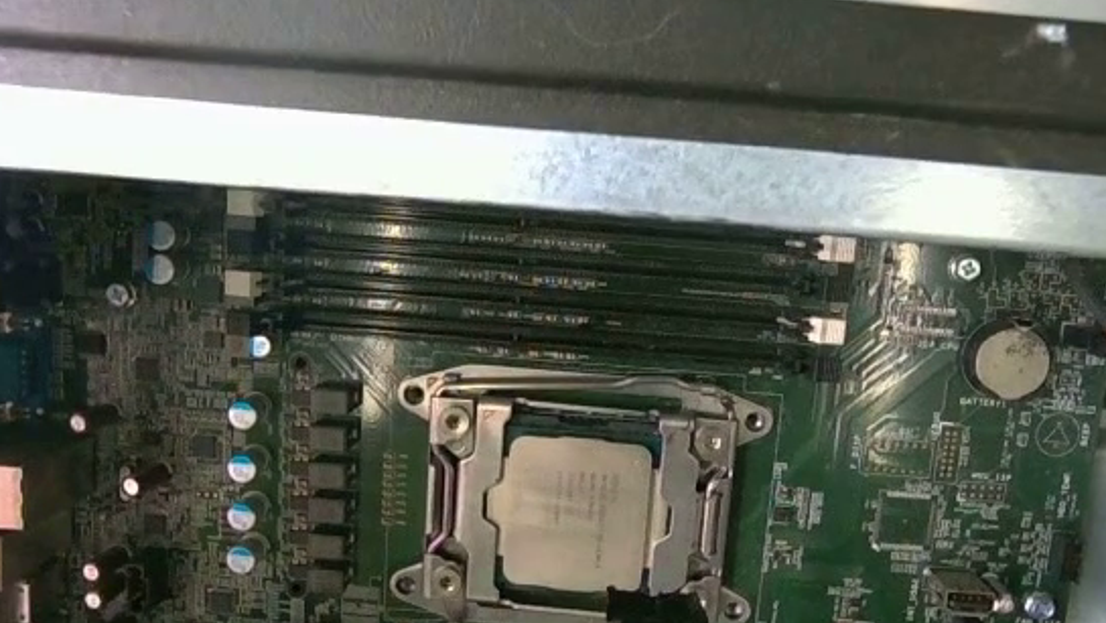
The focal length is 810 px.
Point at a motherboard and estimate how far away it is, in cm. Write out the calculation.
Position in the image: (374, 439)
Opposite edges: (72, 484), (1080, 547)
Size in pixels = sqrt((1080 - 72)^2 + (547 - 484)^2) = 1010 px
Real size: about 28.6 cm
Depth = focal length * real size / size in pixels = 810 * 28.6 / 1010 = 22.9 cm
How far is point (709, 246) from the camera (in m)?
0.22
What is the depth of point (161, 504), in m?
0.23
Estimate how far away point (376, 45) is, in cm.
6.5
